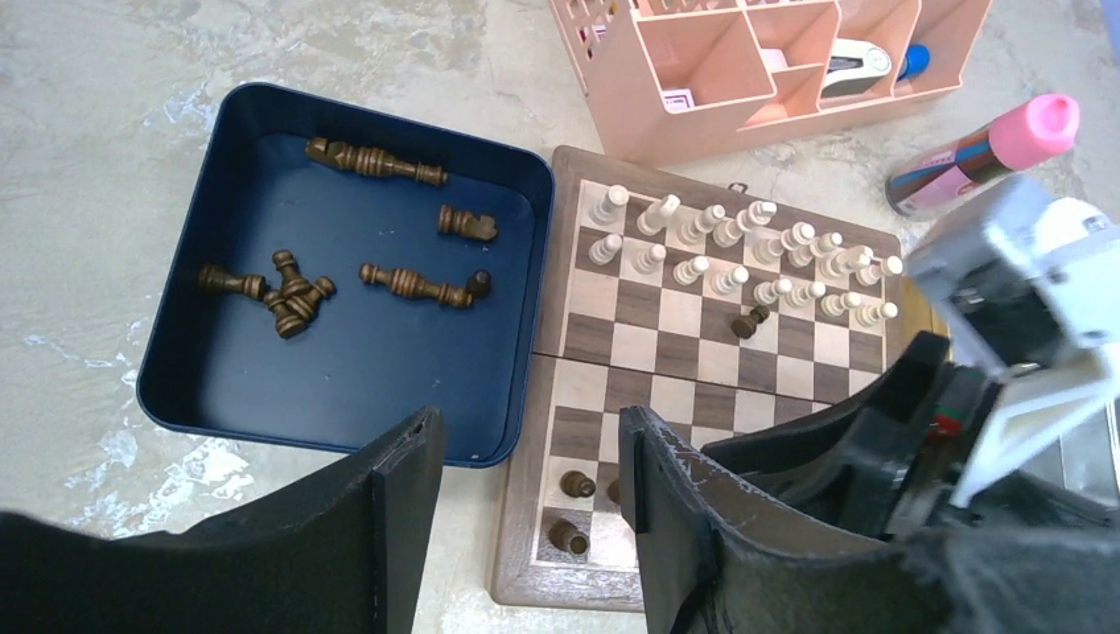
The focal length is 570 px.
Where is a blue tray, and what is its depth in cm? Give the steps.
Pixel: (390, 355)
Opposite edges: (318, 447), (400, 119)
Apparent size = √((400 − 318)² + (447 − 119)²) = 338 px
Real size ≈ 19.3 cm
Depth = focal length × real size ÷ apparent size = 570 × 19.3 ÷ 338 = 32.5 cm
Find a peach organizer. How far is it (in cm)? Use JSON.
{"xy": [651, 46], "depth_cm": 36.8}
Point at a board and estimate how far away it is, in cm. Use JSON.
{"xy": [635, 346], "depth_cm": 36.6}
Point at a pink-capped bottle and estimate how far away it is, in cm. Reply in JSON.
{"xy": [1032, 132], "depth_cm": 37.5}
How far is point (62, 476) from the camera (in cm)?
28.9
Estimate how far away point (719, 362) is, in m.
0.381
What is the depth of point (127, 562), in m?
0.042
